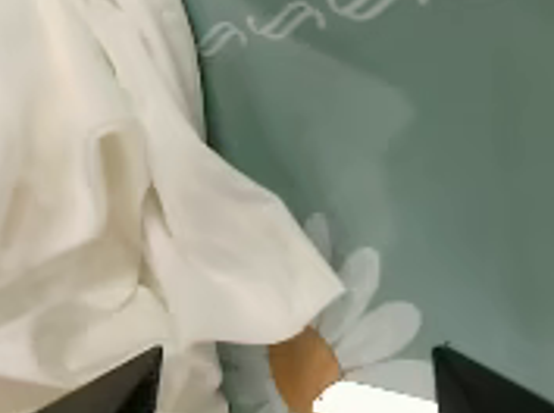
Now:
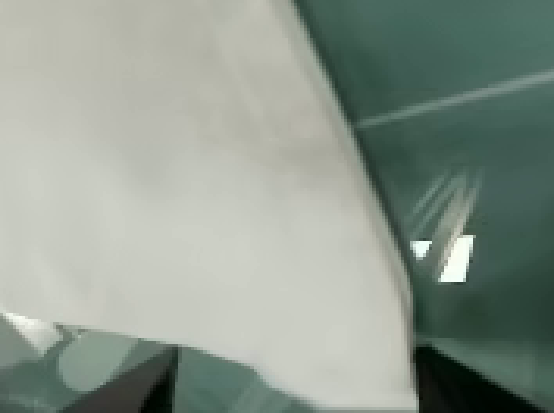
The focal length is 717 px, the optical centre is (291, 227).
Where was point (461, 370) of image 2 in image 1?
on the gripper
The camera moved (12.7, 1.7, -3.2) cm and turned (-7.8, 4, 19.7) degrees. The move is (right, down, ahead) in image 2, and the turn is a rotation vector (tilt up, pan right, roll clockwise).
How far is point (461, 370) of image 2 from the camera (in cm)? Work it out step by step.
Same point in image 1: it moves with the camera, so can't triangulate
Depth by eye ~ 17.4 cm
